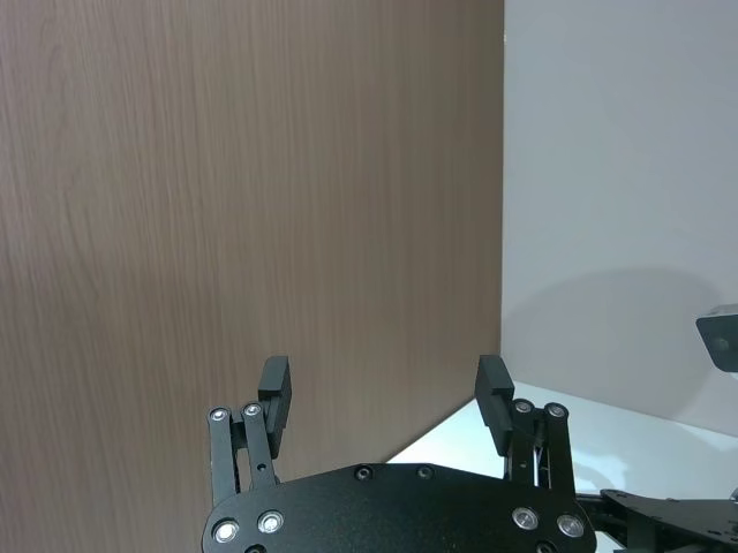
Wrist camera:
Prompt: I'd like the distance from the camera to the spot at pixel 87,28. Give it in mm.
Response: 301 mm

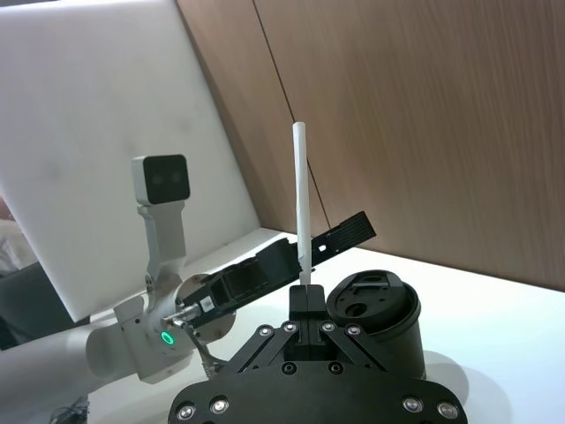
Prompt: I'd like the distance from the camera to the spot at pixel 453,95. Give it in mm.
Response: 385 mm

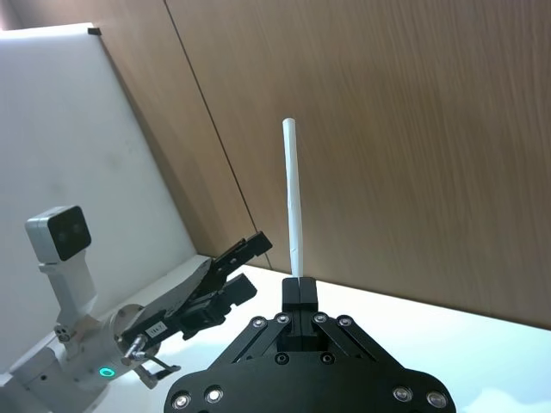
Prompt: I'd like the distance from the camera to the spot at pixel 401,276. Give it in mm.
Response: 514 mm

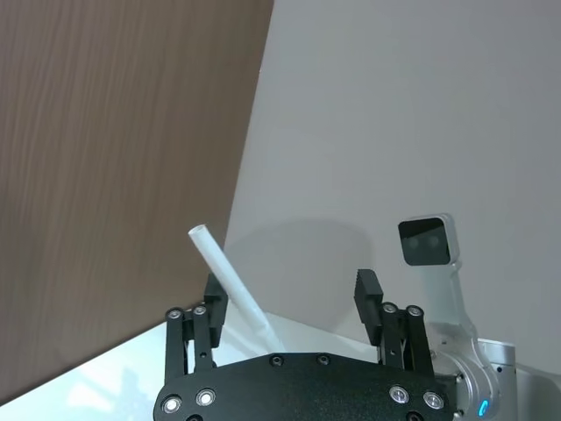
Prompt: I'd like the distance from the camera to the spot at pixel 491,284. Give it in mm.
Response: 638 mm

